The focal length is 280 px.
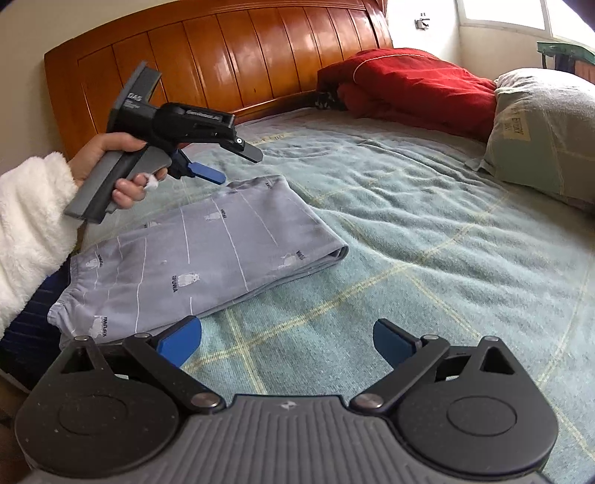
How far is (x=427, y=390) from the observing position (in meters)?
0.054

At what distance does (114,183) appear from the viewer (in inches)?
9.29

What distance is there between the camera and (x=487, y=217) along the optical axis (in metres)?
0.275

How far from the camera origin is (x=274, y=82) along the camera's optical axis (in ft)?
2.886

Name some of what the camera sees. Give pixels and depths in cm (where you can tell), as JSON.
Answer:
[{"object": "grey pillow", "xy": [549, 131]}, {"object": "green blanket", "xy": [428, 242], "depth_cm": 25.8}, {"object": "red quilt", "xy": [412, 85], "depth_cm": 55.1}]

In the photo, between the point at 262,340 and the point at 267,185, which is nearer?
the point at 262,340

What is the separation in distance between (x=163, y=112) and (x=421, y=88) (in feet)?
1.986

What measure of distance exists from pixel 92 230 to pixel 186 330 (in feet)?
1.571

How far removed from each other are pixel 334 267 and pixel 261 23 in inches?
39.82

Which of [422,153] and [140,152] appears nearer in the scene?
[140,152]

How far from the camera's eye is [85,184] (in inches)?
8.64

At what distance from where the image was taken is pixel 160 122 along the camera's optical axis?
0.239m

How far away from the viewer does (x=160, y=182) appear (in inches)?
21.26

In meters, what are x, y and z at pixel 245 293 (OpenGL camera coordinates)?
(-0.037, -0.030, -0.233)

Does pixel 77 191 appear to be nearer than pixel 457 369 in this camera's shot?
No

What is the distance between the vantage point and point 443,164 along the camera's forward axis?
1.318 feet

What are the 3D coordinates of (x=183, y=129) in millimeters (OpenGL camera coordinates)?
(-108, 129, -248)

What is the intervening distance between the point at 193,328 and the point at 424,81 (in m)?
0.740
